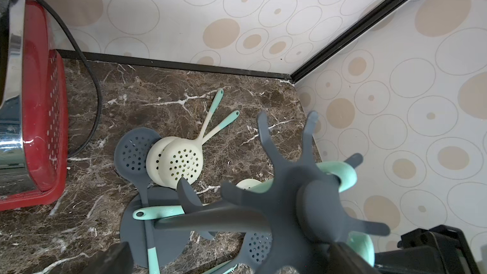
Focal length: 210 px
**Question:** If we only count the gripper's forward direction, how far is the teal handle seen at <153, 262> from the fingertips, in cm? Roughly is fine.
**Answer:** 19 cm

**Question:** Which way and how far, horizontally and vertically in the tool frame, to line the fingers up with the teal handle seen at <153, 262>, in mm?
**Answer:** Left by 137 mm, down by 289 mm

